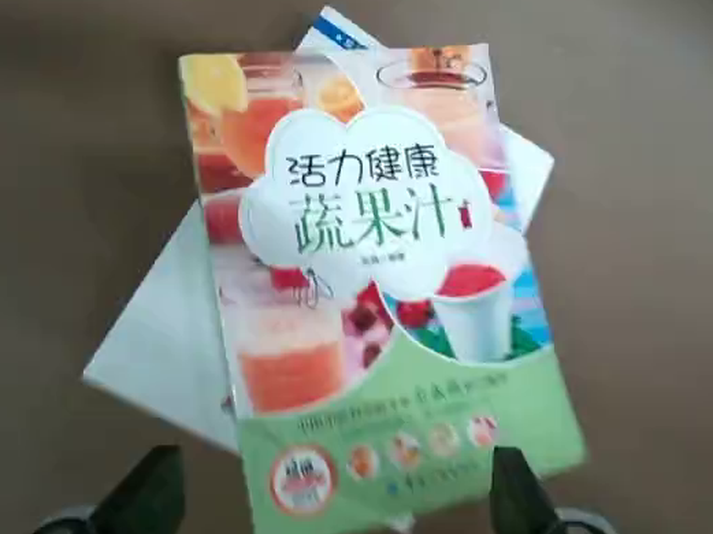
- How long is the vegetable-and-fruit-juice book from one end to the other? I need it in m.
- About 0.252 metres
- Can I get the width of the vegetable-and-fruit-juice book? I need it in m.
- About 0.174 metres
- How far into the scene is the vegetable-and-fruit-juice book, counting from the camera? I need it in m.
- About 0.270 metres
